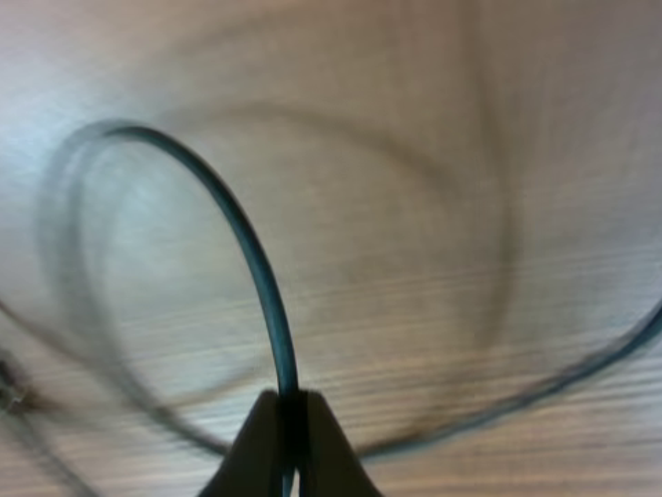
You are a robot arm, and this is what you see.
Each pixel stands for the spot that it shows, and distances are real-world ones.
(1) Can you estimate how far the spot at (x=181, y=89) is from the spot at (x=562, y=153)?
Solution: The distance is about 5 inches.
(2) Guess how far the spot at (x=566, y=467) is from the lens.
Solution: I'd estimate 6 inches.
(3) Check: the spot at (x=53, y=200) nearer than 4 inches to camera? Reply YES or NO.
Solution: NO
